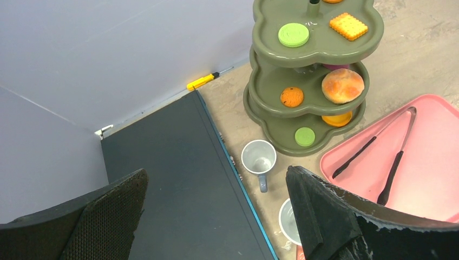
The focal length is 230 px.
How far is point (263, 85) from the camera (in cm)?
45.2
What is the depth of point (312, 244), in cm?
10.8
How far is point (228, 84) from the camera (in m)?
0.641
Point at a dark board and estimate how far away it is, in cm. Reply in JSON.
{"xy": [200, 224], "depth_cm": 47.3}
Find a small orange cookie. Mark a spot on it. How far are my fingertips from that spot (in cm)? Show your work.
Where the fingertips would meet: pixel (220, 171), depth ≈ 14.8 cm
Small orange cookie: pixel (292, 96), depth ≈ 42.6 cm
Forward = object depth - fingertip depth = 42.6 - 14.8 = 27.8 cm
Right of the fingertips ≈ 11.7 cm
Down from the fingertips ≈ -9.1 cm
Distance = √(forward² + right² + down²) = √(27.8² + 11.7² + (-9.1)²) = 31.5 cm
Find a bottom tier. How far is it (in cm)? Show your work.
Location: (279, 127)
Edges: (251, 119), (348, 130)
Size in the image = √((348 - 251)² + (130 - 119)²) = 98 px
Real size ≈ 22.1 cm
Distance from the camera = focal length · real size / size in the image = 230 · 22.1 / 98 = 51.9 cm
